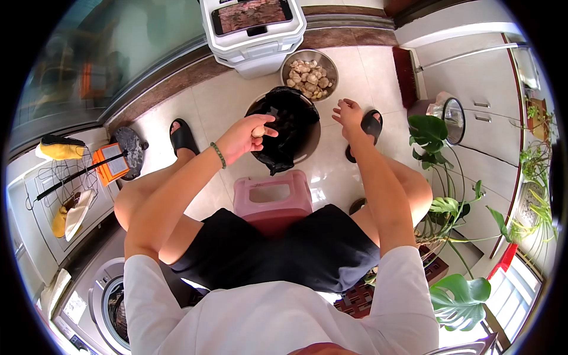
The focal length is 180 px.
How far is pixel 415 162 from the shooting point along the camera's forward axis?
2.913 ft

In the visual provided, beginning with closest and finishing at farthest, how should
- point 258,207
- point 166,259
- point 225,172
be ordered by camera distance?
1. point 166,259
2. point 258,207
3. point 225,172

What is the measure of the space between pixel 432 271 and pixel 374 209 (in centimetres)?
69.4

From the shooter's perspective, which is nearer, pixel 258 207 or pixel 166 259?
pixel 166 259

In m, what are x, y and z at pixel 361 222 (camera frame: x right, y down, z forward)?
(0.187, 0.093, 0.417)

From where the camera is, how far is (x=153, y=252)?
0.26m

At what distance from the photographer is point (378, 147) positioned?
33.91 inches

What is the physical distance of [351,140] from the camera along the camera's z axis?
41.8 cm

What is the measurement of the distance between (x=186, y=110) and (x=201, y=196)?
41.0cm

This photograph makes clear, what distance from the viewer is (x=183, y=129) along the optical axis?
0.67 m

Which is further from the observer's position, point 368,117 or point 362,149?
point 368,117

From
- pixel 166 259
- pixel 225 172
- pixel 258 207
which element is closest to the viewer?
pixel 166 259

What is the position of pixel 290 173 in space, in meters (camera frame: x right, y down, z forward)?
(0.019, -0.047, 0.806)

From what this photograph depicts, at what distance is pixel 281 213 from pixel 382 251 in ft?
1.13

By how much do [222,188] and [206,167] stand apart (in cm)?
54.5

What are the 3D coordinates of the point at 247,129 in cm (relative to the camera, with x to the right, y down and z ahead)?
(-7.1, -10.2, 32.6)

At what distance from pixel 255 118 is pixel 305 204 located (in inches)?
14.14

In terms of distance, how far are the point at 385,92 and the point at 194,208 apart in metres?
1.12

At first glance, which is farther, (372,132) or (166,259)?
(372,132)

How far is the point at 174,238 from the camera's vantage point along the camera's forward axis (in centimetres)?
36.2

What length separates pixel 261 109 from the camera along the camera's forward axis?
1.532ft

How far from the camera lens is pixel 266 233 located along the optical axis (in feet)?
1.57

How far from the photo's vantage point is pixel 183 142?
680 mm
